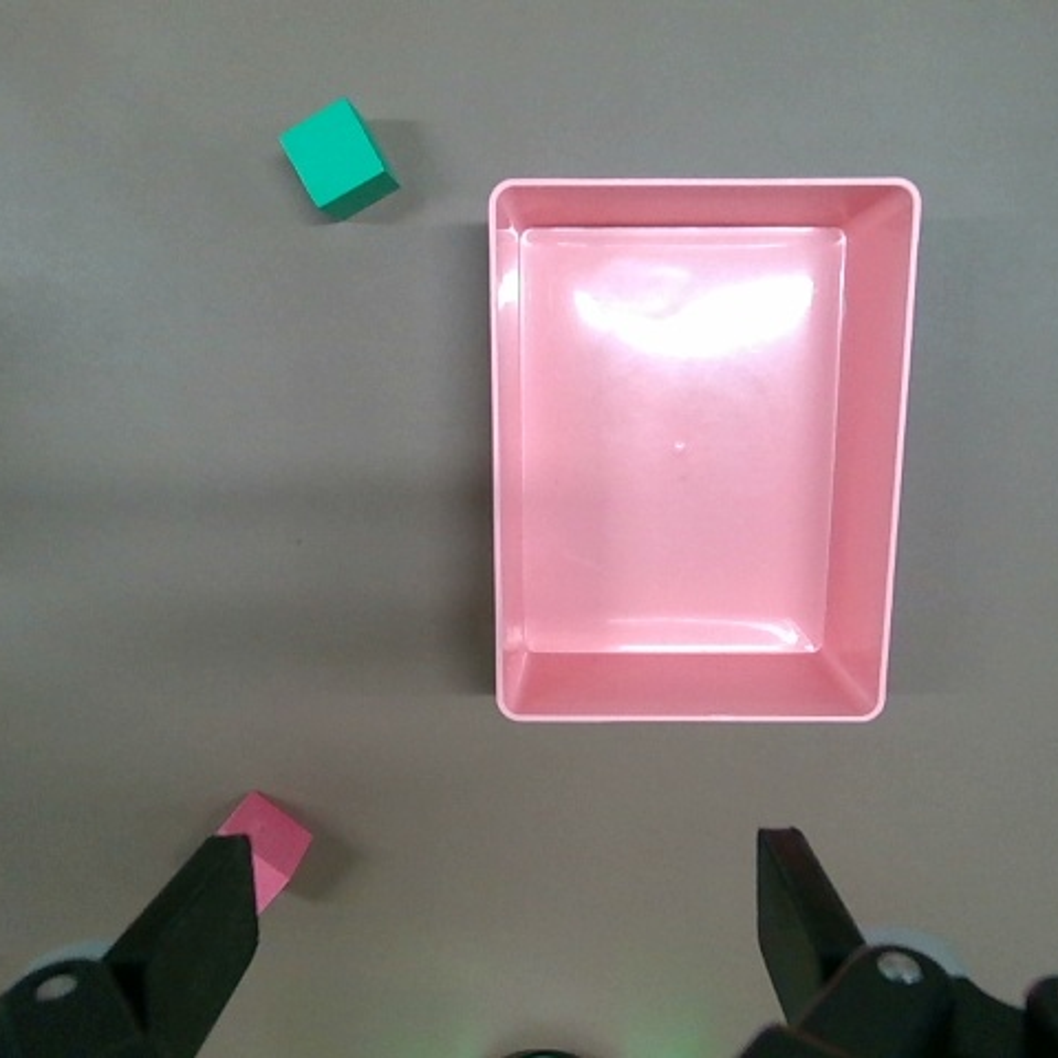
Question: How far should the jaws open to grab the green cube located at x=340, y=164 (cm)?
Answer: About 4.9 cm.

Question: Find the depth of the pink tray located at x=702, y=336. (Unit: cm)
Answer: About 58.0 cm.

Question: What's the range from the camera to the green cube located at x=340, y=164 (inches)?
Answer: About 20.4 in.

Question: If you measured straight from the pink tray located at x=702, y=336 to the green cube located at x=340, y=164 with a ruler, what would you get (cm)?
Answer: About 25.5 cm.

